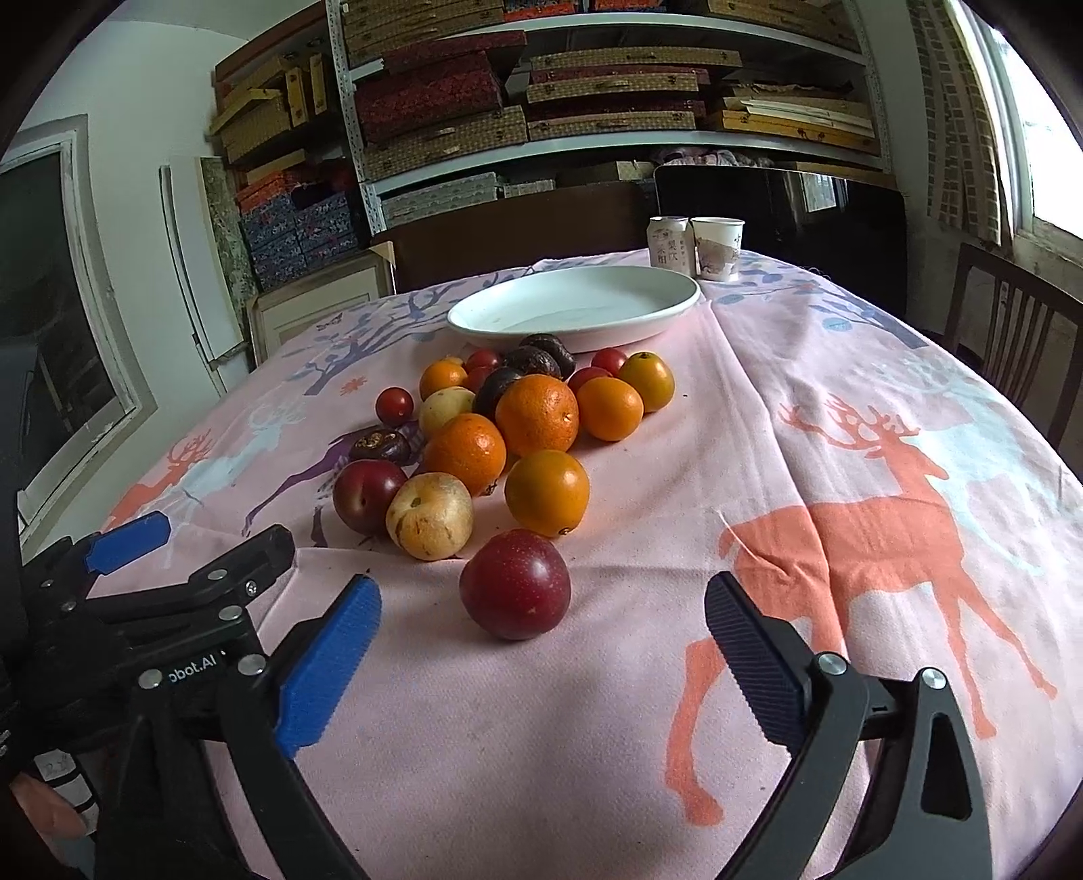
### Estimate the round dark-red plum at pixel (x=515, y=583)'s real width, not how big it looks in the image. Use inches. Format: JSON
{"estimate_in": 1.5}

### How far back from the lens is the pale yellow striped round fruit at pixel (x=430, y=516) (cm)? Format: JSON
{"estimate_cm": 17.3}

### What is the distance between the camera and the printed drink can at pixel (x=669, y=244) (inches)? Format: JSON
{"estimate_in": 19.0}

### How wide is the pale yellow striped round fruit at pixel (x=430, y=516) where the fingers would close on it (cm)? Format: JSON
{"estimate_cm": 4.1}

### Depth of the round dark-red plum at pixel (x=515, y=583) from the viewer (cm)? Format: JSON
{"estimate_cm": 13.0}

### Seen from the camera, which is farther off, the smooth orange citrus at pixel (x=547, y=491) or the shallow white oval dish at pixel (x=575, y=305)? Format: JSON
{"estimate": "shallow white oval dish"}

